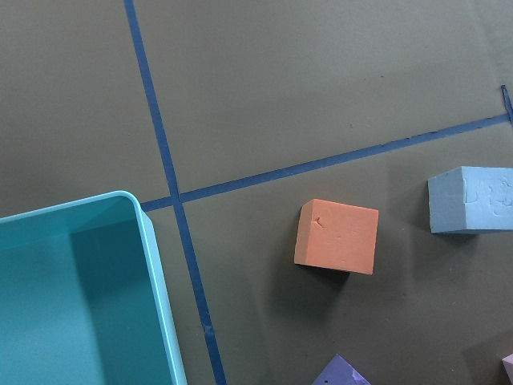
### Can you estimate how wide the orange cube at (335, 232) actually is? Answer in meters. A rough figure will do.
My estimate is 0.07m.

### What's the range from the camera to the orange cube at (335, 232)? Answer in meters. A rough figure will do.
About 0.34m from the camera.

